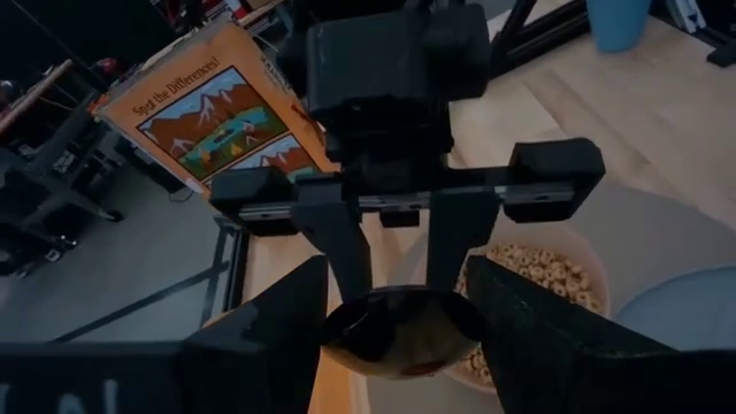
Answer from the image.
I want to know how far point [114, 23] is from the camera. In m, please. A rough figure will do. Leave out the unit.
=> 3.4
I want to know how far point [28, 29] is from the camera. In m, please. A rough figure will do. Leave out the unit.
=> 3.3
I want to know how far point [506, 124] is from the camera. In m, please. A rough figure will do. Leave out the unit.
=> 0.5
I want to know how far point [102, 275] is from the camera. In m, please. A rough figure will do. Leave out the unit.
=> 2.7
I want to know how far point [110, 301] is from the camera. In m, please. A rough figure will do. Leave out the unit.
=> 2.4
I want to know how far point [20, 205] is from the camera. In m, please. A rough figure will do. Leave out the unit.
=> 3.1
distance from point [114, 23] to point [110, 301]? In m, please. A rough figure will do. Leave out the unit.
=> 2.6
